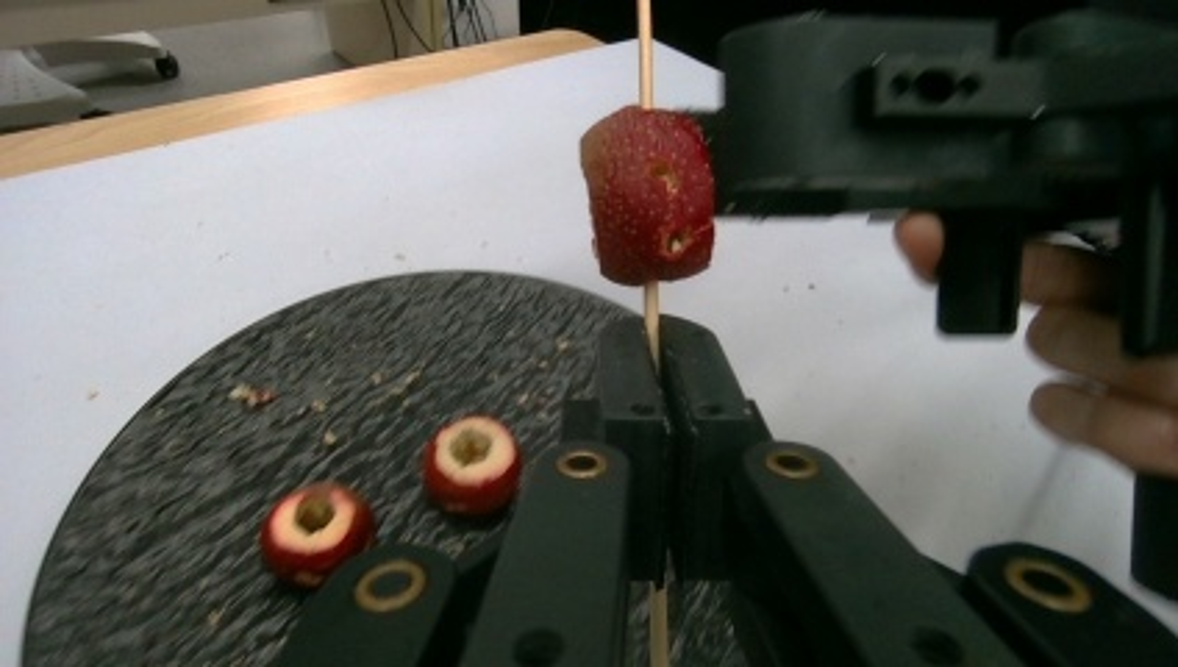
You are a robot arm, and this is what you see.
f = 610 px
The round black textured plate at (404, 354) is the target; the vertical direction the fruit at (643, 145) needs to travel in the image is down.
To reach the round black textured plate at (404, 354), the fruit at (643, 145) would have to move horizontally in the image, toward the left.
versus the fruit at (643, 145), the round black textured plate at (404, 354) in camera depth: farther
